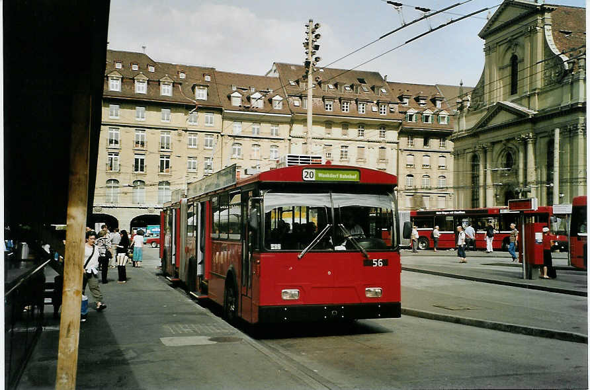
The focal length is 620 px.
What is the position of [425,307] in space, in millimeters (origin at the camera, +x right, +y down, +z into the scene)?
(2811, 2413, 13383)

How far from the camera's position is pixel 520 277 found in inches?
818

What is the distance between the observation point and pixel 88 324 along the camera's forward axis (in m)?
11.5

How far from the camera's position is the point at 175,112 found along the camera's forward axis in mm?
64062

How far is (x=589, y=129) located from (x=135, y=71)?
61.4 metres

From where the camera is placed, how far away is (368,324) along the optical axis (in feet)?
38.5

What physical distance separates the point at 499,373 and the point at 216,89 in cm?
6311

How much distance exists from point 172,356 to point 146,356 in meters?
0.37

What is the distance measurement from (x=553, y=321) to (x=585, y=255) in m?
12.5

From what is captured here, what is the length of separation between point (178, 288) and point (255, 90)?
2112 inches

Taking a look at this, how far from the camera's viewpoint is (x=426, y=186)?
73.1 meters

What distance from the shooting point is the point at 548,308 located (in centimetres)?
1341

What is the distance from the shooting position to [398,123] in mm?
73250

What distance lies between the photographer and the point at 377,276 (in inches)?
395

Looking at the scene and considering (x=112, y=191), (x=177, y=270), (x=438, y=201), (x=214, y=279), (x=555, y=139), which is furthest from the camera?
(x=438, y=201)

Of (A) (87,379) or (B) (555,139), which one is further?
(B) (555,139)

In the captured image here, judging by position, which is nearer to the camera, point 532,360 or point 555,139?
point 532,360

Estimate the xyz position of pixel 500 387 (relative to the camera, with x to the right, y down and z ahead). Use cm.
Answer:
(224, 210, 677)

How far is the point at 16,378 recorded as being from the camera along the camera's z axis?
6.80m

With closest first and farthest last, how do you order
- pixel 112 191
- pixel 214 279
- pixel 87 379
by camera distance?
1. pixel 87 379
2. pixel 214 279
3. pixel 112 191

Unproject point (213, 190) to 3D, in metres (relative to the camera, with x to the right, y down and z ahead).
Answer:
(-1.79, -0.09, 13.63)

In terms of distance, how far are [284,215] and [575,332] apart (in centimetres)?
503
